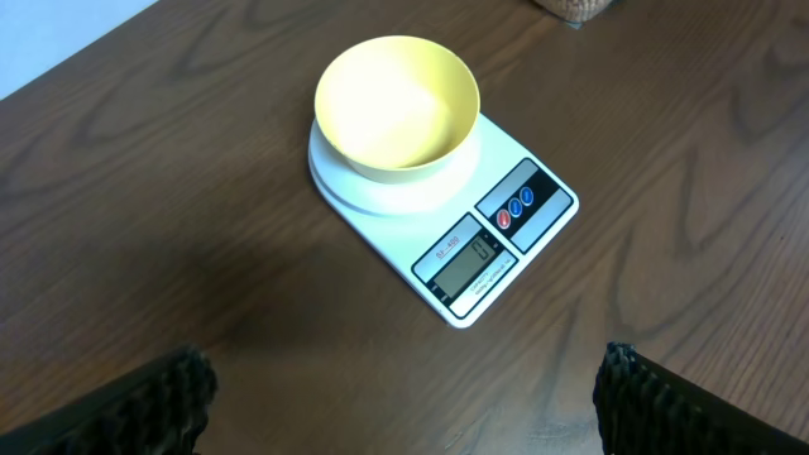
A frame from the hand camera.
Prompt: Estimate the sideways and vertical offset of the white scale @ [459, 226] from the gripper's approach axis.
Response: 4.0 centimeters to the right, then 7.0 centimeters down.

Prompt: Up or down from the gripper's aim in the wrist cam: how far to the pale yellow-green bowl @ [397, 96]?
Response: 2.1 centimeters up.

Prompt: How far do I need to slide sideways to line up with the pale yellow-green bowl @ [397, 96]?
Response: 0.9 centimeters to the left.

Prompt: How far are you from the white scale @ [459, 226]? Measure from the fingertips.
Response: 23.6 centimeters.

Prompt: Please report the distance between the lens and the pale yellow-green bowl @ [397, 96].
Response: 33.6 centimeters.

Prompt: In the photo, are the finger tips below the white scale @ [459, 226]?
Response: Yes.

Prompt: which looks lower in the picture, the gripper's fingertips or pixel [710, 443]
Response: Pixel [710, 443].

